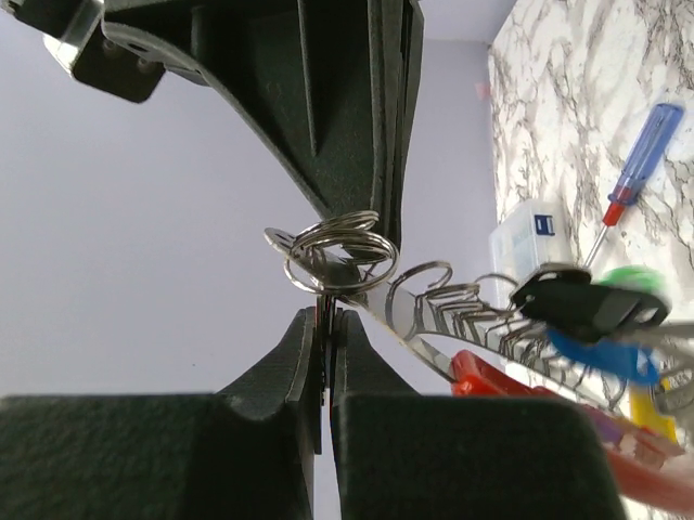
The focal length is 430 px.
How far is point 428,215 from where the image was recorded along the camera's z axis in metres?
0.75

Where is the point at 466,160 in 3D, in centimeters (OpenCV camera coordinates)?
(21.4, -19.2, 78.0)

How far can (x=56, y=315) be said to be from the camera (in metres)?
0.65

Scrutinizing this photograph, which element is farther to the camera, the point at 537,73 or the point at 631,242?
the point at 537,73

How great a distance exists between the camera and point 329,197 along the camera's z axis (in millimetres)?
134

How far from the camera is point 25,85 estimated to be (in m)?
0.71

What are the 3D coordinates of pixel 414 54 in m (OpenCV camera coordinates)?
(0.022, -0.072, 0.144)

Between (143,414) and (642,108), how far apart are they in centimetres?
52.0

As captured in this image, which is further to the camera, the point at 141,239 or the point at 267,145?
the point at 141,239

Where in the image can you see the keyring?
(451, 313)

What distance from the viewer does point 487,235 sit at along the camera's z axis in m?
0.76

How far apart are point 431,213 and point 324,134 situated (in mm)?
639

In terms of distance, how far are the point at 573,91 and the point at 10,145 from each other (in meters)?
0.85

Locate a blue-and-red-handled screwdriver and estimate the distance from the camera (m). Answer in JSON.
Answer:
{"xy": [638, 164], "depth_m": 0.402}

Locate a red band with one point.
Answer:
(510, 382)

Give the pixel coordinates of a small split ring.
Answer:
(336,251)

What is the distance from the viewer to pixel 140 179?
2.300 feet

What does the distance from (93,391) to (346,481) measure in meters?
0.75

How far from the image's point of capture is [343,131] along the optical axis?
0.430 feet

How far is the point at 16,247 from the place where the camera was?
0.66 meters
